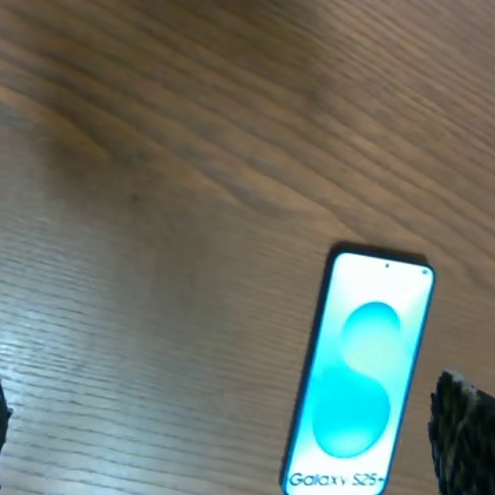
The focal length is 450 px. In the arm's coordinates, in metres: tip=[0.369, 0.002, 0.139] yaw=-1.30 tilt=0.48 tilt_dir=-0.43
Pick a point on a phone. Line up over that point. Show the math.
Phone: pixel (378, 282)
Going straight down, the gripper lands at: (137, 286)
Gap right in the picture ≈ 0.141 m
Gap up in the picture ≈ -0.003 m
Picture right, in the arm's axes = (cos(yaw), sin(yaw)) = (cos(-1.30), sin(-1.30)) = (0.267, -0.964)
Picture up, in the arm's axes = (-sin(yaw), cos(yaw)) = (0.964, 0.267)
Move = gap right × picture right + gap up × picture up = 0.141 × (0.267, -0.964) + (-0.003) × (0.964, 0.267) = (0.035, -0.137) m
New position = tip + move = (0.369, 0.002) + (0.035, -0.137) = (0.404, -0.135) m
Distance to move = √(0.035² + (-0.137)²) = 0.141 m
Lined up to begin with (within 0.02 m)? 0.141 ≥ 0.02, so no
